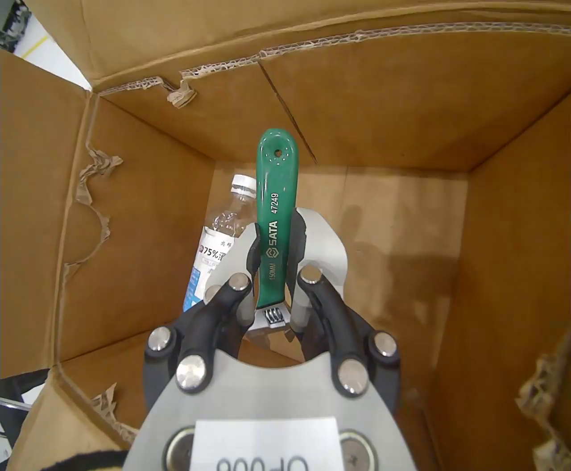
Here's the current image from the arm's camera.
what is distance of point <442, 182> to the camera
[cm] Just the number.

19.1

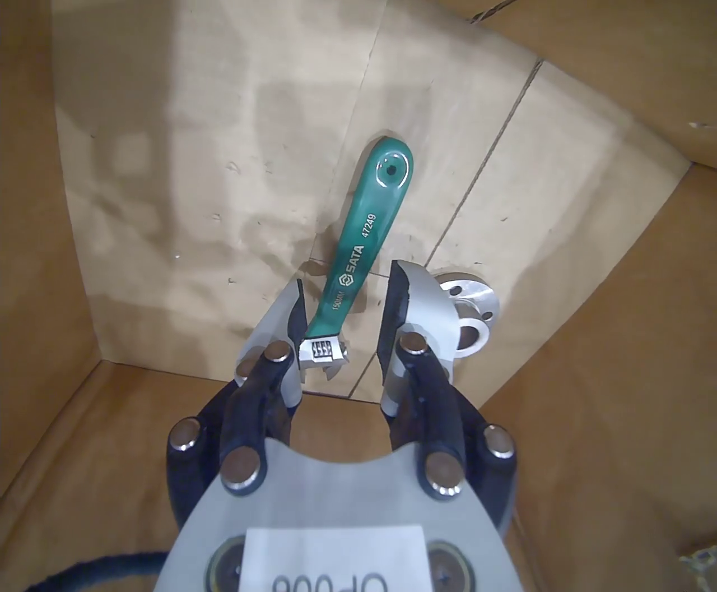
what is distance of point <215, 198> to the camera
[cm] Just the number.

11.8

